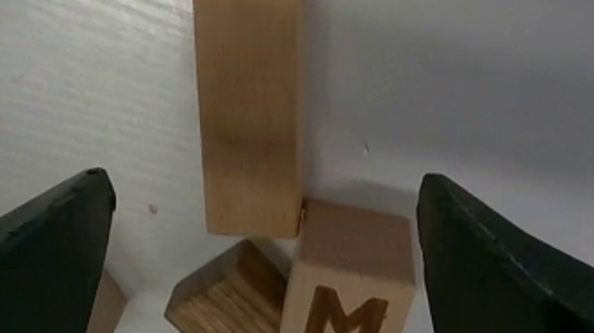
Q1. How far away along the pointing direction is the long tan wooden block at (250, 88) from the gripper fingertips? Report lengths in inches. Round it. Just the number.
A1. 1

